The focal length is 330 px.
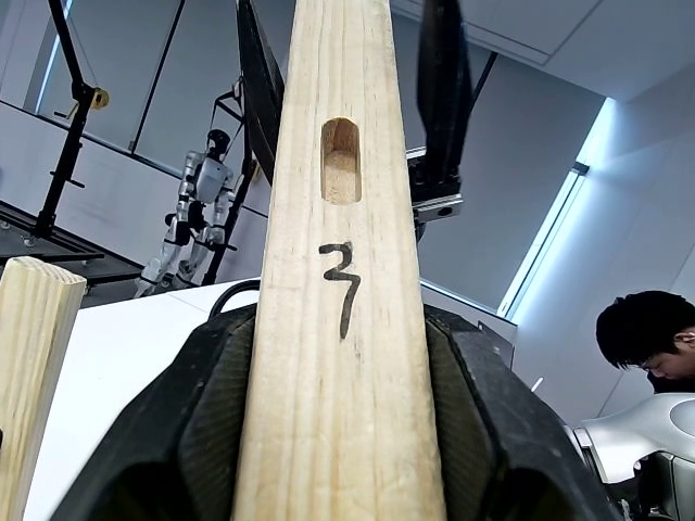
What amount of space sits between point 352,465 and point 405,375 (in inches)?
0.83

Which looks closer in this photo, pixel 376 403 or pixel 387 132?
pixel 376 403

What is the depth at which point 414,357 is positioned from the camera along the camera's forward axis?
7.4 centimetres

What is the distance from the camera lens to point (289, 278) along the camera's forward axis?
0.269 ft

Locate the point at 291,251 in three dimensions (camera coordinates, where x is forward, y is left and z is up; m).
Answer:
(0.085, 0.014, 0.009)

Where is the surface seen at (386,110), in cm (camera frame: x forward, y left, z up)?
(10.7, -1.3, 5.7)

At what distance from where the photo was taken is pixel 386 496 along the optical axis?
6.3 cm

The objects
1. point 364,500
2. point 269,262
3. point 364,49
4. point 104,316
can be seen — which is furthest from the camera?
point 104,316

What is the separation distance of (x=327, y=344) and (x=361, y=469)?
0.084 feet

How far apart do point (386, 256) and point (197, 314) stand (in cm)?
79.0

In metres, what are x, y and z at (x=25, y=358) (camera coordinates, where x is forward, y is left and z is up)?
(0.123, 0.121, -0.028)

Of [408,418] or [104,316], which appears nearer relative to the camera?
[408,418]

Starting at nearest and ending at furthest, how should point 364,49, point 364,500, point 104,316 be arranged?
point 364,500, point 364,49, point 104,316

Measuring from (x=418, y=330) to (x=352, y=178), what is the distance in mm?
53

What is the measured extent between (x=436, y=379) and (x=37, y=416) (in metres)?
0.153

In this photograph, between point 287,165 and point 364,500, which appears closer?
point 364,500

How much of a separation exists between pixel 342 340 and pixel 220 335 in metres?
0.026

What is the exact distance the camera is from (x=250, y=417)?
0.225ft

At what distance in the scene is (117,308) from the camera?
0.666 metres

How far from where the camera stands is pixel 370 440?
0.067 metres

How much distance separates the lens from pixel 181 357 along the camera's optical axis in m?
0.065

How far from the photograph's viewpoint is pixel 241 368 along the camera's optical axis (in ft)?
0.239

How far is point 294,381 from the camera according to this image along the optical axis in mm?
71
